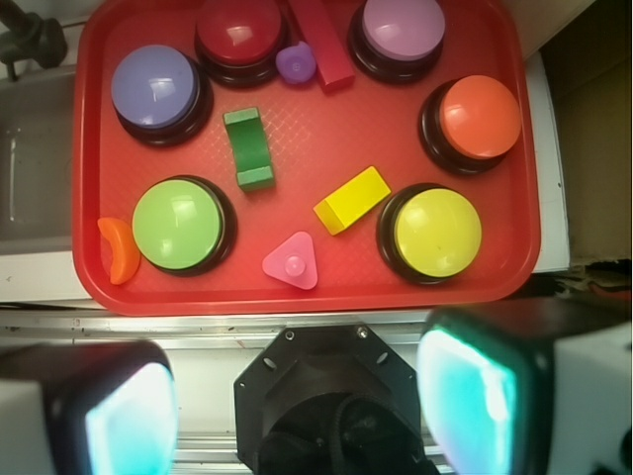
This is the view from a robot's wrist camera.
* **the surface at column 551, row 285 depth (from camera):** 29.8 cm
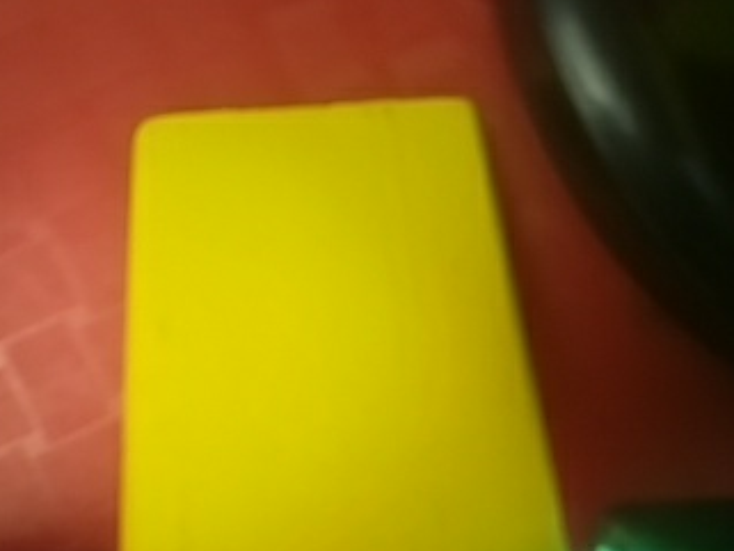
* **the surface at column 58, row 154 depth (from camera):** 6.7 cm
